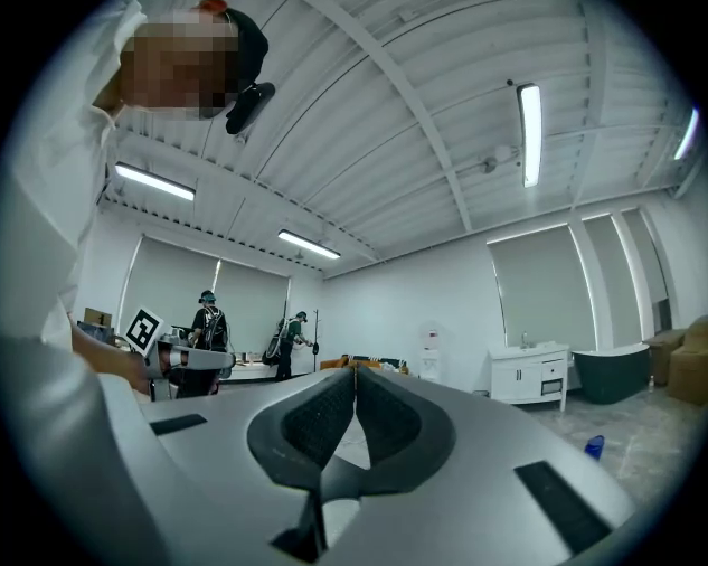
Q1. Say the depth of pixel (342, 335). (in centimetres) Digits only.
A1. 406

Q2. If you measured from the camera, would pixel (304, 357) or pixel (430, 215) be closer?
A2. pixel (430, 215)

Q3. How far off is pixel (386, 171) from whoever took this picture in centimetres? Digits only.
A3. 173

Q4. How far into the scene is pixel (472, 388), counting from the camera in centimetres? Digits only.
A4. 203

